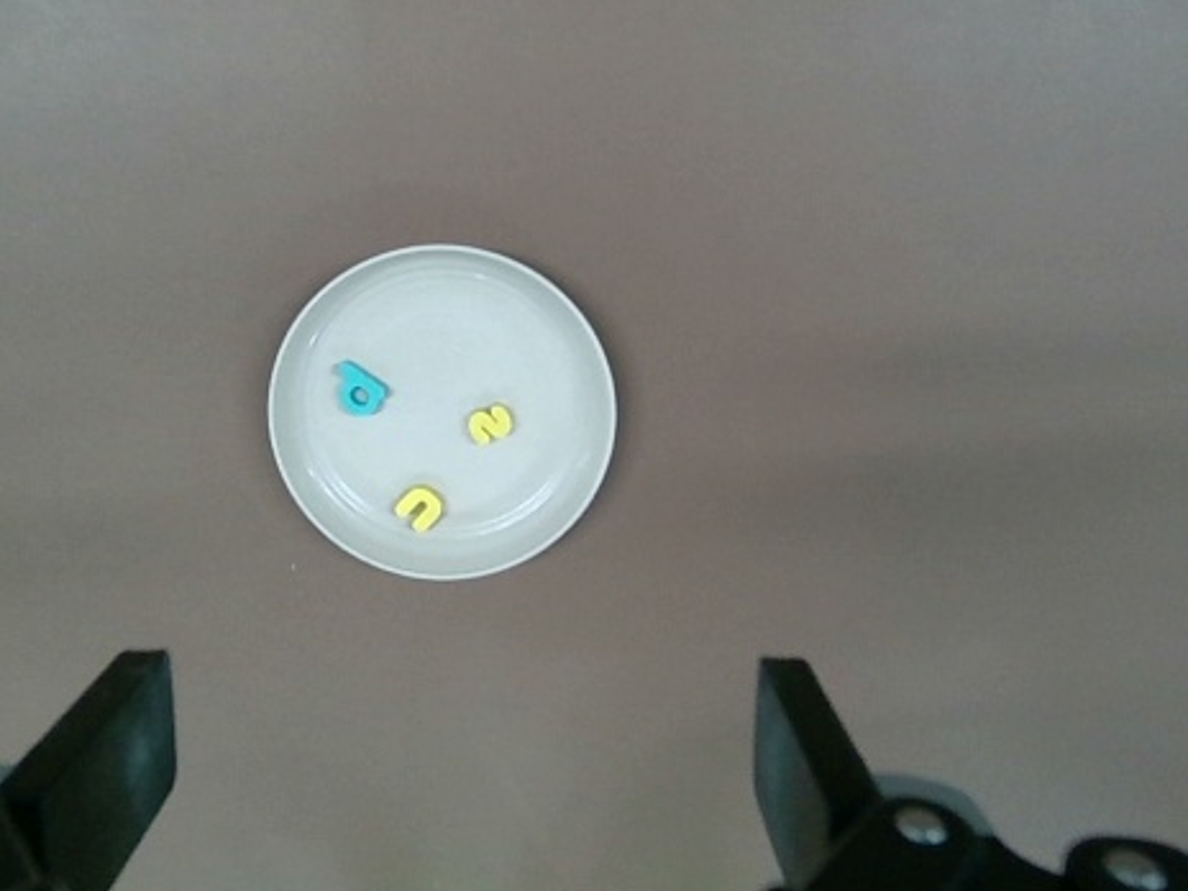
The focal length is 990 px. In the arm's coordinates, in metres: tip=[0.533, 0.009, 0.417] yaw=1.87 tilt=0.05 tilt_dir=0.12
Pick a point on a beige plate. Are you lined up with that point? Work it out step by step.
Beige plate: at (485, 318)
Going straight down, the gripper lands at: (518, 308)
Gap right in the picture ~ -0.020 m
Gap up in the picture ~ -0.006 m
Picture right, in the arm's axes = (cos(yaw), sin(yaw)) = (cos(1.87), sin(1.87)) = (-0.295, 0.956)
Picture up, in the arm's axes = (-sin(yaw), cos(yaw)) = (-0.956, -0.295)
Move = gap right * picture right + gap up * picture up = -0.020 * (-0.295, 0.956) + (-0.006) * (-0.956, -0.295) = (0.012, -0.017) m
New position = tip + move = (0.533, 0.009) + (0.012, -0.017) = (0.545, -0.008) m
Distance to move = sqrt(0.012**2 + (-0.017)**2) = 0.021 m
Lined up (within 0.02 m)? 0.021 >= 0.02, so no
